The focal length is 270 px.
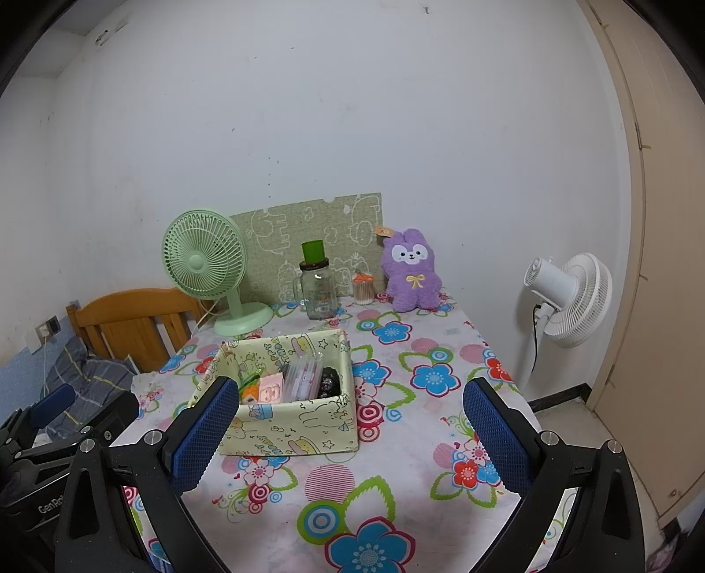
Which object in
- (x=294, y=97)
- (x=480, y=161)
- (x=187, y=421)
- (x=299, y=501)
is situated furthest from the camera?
(x=480, y=161)

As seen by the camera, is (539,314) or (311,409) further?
(539,314)

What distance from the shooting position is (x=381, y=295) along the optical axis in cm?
75.1

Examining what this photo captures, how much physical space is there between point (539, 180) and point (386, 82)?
54.5 cm

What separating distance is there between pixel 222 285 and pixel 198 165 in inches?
15.85

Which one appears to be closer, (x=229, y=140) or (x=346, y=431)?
(x=346, y=431)

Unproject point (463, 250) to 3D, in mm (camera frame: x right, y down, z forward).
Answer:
(329, -150, 733)

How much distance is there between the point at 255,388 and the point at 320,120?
0.653 m

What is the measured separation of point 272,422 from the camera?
0.877ft

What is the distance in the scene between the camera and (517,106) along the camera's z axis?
0.548 meters

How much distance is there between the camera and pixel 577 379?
0.944m

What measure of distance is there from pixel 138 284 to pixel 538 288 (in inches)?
51.04

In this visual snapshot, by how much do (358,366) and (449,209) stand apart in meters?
0.507

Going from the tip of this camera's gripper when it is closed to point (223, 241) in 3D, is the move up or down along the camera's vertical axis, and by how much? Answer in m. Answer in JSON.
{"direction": "up", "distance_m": 0.164}

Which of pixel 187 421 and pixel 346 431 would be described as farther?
pixel 346 431

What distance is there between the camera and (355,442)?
29.0cm

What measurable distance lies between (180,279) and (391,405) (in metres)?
0.527

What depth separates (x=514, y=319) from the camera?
32.07 inches

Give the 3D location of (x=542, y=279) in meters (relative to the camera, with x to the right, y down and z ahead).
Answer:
(0.505, -0.059, 0.585)

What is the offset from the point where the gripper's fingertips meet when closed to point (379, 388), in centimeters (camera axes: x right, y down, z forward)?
(4.4, 9.7, 27.7)

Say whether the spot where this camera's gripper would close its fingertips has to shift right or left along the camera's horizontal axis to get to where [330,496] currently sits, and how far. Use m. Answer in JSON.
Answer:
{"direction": "left", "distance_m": 0.023}

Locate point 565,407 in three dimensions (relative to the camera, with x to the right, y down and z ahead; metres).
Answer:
(1.099, 0.538, 0.981)

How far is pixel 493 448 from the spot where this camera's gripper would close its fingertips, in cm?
7.4

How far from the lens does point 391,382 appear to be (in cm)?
41.4

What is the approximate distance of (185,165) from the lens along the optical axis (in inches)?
24.84

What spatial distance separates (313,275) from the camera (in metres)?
0.626

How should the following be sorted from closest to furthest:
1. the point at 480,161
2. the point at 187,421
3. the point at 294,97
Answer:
the point at 187,421 → the point at 294,97 → the point at 480,161
